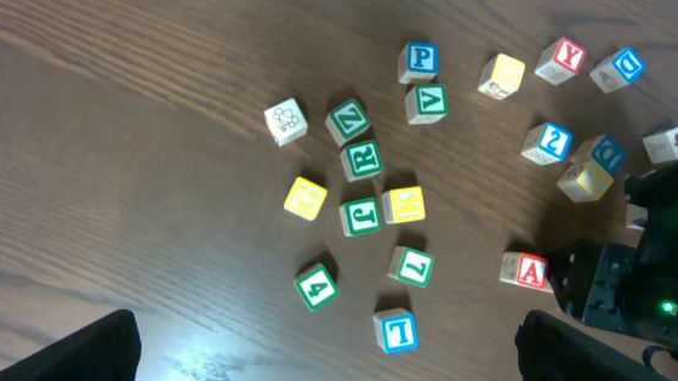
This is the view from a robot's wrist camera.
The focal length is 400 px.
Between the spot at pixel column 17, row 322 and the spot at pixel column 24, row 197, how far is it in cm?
11cm

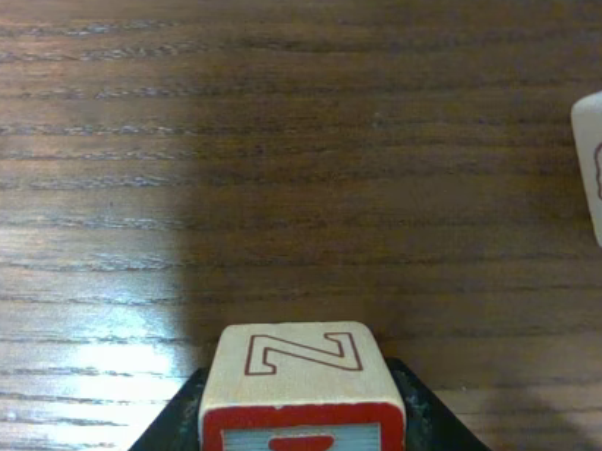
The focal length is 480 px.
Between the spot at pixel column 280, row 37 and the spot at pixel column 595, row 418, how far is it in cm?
10cm

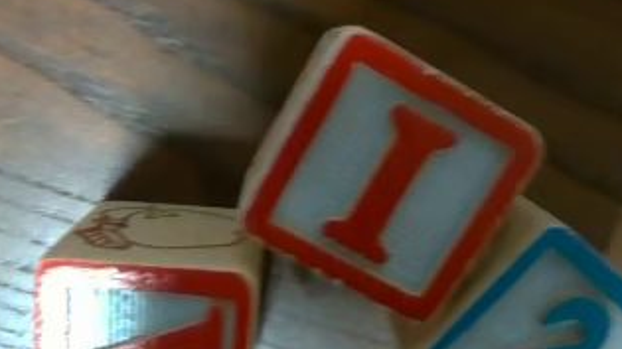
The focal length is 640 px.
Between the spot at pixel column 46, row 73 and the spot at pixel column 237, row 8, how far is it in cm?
3cm

